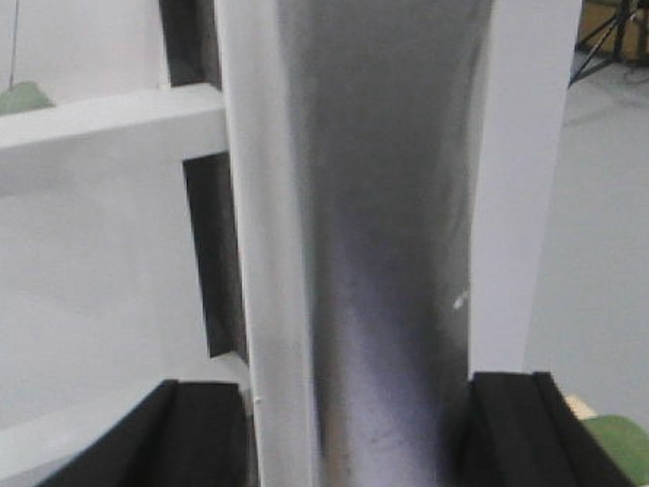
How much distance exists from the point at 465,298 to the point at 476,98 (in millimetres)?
31

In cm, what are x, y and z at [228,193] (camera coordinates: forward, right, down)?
(22.2, -2.9, -1.5)

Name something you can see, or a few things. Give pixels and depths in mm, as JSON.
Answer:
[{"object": "grey handle", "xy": [369, 287], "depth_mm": 100}]

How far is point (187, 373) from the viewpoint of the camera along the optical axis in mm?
279

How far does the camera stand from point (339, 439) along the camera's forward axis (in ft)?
0.346

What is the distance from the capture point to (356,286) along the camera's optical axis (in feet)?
0.325

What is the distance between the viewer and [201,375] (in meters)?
0.270

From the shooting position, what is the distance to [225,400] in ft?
0.339

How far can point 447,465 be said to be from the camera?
0.109 meters

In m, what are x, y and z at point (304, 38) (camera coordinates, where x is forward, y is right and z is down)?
(0.082, -0.002, -0.023)

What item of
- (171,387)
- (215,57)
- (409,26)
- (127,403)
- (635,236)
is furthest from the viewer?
(635,236)

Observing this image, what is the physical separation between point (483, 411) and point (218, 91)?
0.139m

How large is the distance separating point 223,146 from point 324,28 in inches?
4.96

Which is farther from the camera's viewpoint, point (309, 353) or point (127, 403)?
point (127, 403)

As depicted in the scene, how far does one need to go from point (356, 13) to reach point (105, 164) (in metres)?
0.130

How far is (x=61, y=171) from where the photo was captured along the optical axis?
194mm

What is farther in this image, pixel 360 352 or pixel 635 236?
pixel 635 236

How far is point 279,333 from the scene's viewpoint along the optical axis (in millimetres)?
104
